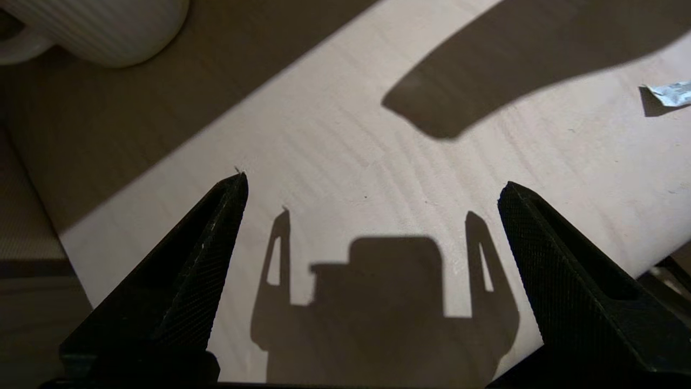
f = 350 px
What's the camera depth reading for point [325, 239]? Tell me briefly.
The camera sees point [325, 239] at a depth of 18.7 centimetres.

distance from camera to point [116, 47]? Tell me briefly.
Point [116, 47] sits 20.3 centimetres from the camera.

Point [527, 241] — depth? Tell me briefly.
Looking through the camera, point [527, 241] is about 10.2 centimetres away.

